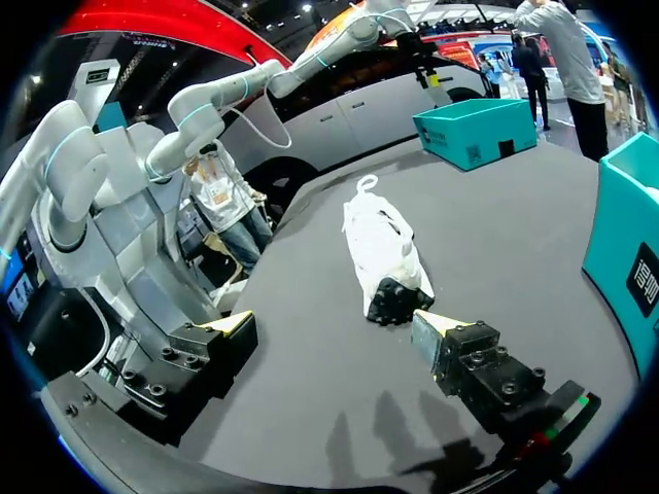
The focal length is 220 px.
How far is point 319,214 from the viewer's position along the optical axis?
2.234ft

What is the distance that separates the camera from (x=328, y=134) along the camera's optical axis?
8.373 ft

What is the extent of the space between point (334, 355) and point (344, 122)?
272.3 cm

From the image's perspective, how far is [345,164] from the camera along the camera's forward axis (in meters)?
2.75

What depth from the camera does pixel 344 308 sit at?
1.020 ft

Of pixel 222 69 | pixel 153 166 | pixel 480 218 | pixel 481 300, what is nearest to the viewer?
pixel 481 300

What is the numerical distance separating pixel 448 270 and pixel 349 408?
0.22 meters

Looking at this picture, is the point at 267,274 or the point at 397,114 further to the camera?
the point at 397,114

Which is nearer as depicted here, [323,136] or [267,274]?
[267,274]

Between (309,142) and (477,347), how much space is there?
287.0cm

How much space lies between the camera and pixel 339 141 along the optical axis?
2597mm

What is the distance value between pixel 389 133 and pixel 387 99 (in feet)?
1.49

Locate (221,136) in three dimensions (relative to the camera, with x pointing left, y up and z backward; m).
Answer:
(1.631, 1.455, -2.616)

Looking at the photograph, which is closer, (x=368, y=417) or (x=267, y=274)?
(x=368, y=417)

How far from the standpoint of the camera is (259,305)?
16.18 inches

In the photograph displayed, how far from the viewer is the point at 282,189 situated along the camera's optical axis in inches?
115.84

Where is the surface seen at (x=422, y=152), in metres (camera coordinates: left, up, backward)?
(-0.336, 0.321, -0.744)

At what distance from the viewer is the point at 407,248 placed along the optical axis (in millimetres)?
221

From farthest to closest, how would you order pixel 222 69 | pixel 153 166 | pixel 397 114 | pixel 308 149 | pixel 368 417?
pixel 222 69, pixel 308 149, pixel 397 114, pixel 153 166, pixel 368 417

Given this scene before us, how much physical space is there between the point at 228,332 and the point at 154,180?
2.369 ft

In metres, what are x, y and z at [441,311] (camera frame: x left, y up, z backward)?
(-0.127, -0.089, -0.229)

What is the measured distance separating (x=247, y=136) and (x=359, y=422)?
3.14m

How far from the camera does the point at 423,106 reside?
2.25m
